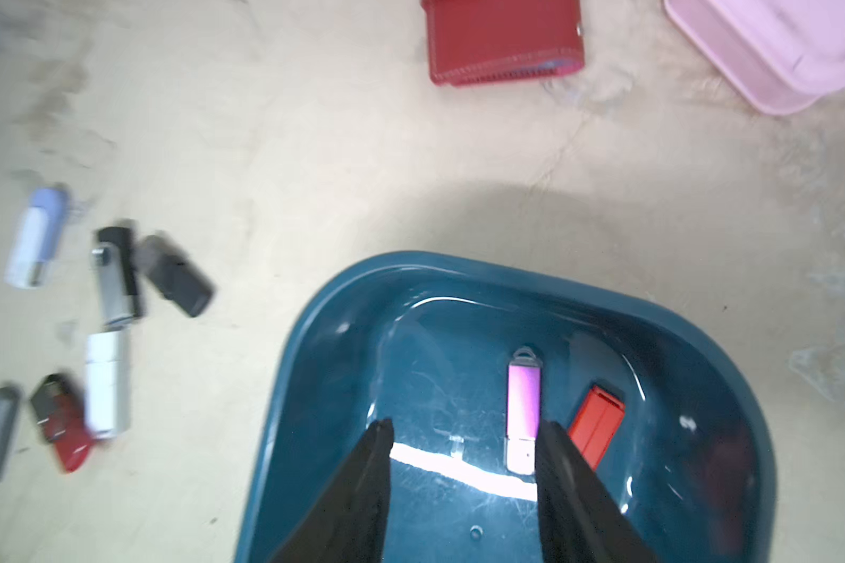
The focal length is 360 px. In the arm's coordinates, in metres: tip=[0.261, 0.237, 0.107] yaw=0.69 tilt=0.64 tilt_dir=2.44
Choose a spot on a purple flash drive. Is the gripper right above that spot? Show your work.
Purple flash drive: at (524, 367)
Where the gripper would land: (489, 377)
Error right in the image ≈ 0.018 m
Error up in the image ≈ 0.006 m
Image right, in the arm's axes = (cos(yaw), sin(yaw)) = (cos(0.69), sin(0.69)) = (0.771, 0.637)
Image up, in the arm's axes = (-sin(yaw), cos(yaw)) = (-0.637, 0.771)
Move = error right × image right + error up × image up = 0.018 × (0.771, 0.637) + 0.006 × (-0.637, 0.771) = (0.010, 0.016) m
New position = tip + move = (0.261, 0.237) + (0.010, 0.016) = (0.271, 0.253) m
Distance to move = √(0.010² + 0.016²) = 0.019 m
Lined up (within 0.02 m)? 0.019 < 0.02, so yes
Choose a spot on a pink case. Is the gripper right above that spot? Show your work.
Pink case: at (794, 1)
Where the gripper would land: (489, 377)
Error right in the image ≈ 0.132 m
Error up in the image ≈ 0.153 m
Image right, in the arm's axes = (cos(yaw), sin(yaw)) = (cos(0.69), sin(0.69)) = (0.771, 0.637)
Image up, in the arm's axes = (-sin(yaw), cos(yaw)) = (-0.637, 0.771)
Move = error right × image right + error up × image up = 0.132 × (0.771, 0.637) + 0.153 × (-0.637, 0.771) = (0.004, 0.202) m
New position = tip + move = (0.261, 0.237) + (0.004, 0.202) = (0.265, 0.439) m
Distance to move = √(0.004² + 0.202²) = 0.202 m
Lined up (within 0.02 m)? 0.202 ≥ 0.02, so no
